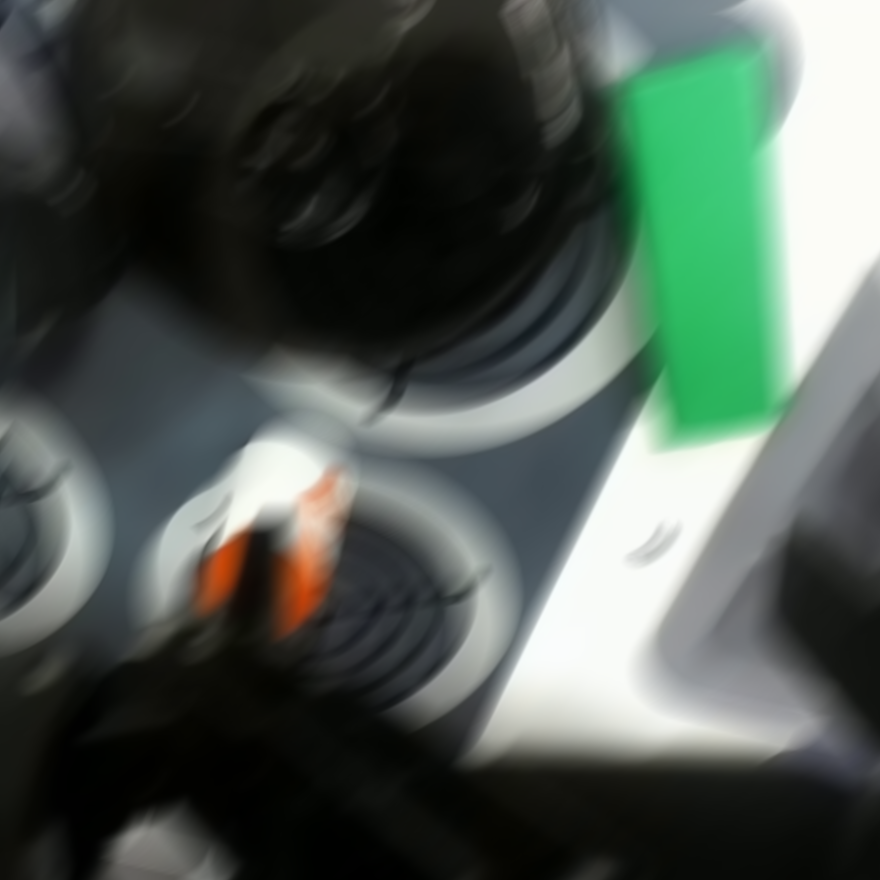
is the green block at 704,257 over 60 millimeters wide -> no
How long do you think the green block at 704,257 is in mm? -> ~91 millimeters
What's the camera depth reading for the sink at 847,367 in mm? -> ~231 millimeters
